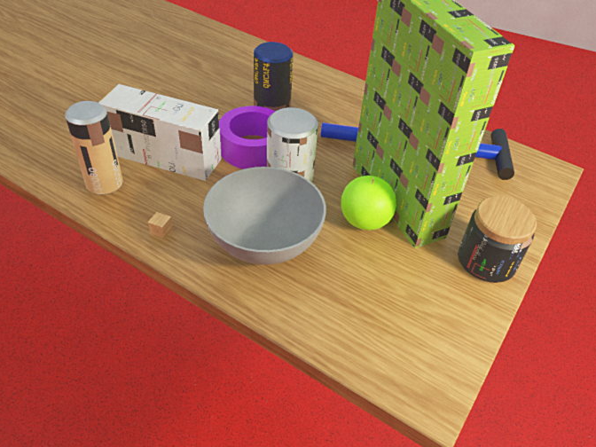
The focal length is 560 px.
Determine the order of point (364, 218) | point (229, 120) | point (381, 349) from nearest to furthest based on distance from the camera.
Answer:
1. point (381, 349)
2. point (364, 218)
3. point (229, 120)

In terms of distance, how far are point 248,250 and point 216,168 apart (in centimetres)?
24.9

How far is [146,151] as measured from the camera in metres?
0.876

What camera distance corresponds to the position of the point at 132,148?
2.895ft

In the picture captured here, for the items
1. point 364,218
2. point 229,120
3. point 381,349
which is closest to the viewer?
point 381,349

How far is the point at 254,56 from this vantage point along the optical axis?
36.33 inches

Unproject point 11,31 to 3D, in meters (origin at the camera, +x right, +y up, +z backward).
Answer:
(-0.579, 0.390, -1.162)

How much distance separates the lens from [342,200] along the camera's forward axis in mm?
799

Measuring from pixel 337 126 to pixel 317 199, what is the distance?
0.226 metres

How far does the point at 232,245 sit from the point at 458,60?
342 mm

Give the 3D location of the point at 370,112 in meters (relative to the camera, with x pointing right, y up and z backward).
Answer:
(0.107, 0.164, -0.818)

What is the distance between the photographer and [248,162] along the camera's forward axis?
2.925ft

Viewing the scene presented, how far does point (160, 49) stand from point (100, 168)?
440mm

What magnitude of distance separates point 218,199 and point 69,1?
778mm

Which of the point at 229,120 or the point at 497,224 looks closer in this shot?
the point at 497,224

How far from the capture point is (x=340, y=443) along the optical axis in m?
1.381

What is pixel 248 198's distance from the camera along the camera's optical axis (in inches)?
32.21

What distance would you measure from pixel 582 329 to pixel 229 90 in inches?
50.68

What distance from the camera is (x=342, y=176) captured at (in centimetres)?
90.4

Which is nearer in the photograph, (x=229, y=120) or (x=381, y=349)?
(x=381, y=349)

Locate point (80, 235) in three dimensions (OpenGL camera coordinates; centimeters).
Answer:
(-69.4, -3.8, -181.9)

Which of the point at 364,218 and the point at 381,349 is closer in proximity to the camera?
the point at 381,349

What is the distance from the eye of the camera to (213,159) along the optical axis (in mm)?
883
